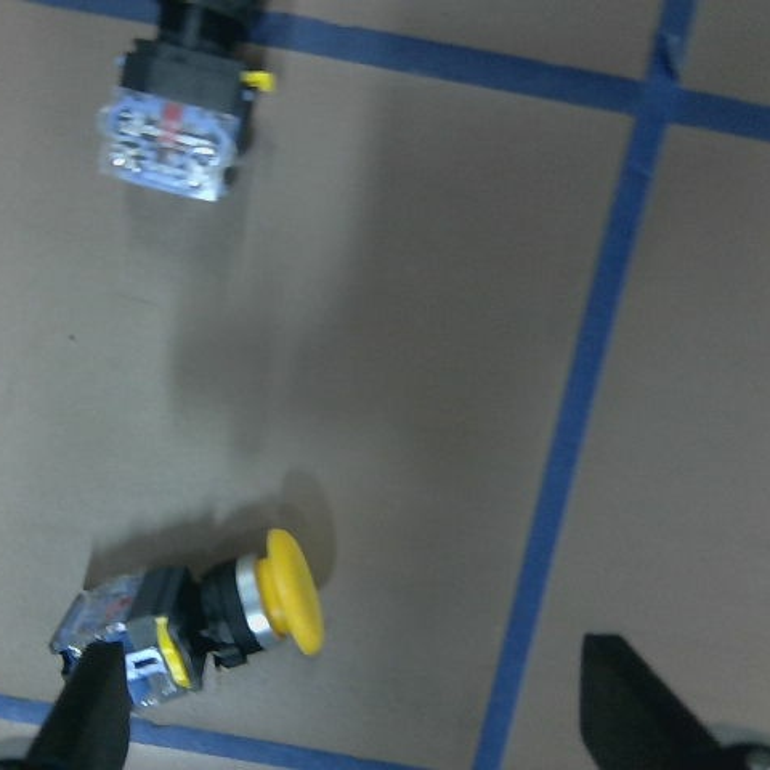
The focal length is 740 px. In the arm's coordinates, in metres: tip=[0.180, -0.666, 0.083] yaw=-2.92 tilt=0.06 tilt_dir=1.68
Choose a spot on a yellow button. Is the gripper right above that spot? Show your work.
Yellow button: at (202, 620)
Where the gripper would land: (330, 511)
Error right in the image ≈ -0.040 m
Error up in the image ≈ -0.024 m
Image right, in the arm's axes = (cos(yaw), sin(yaw)) = (cos(-2.92), sin(-2.92)) = (-0.976, -0.220)
Image up, in the arm's axes = (-sin(yaw), cos(yaw)) = (0.220, -0.976)
Move = error right · image right + error up · image up = -0.040 · (-0.976, -0.220) + (-0.024) · (0.220, -0.976) = (0.034, 0.032) m
New position = tip + move = (0.180, -0.666) + (0.034, 0.032) = (0.214, -0.634) m
Distance to move = √(0.034² + 0.032²) = 0.047 m
Lined up (within 0.02 m)? 0.047 ≥ 0.02, so no
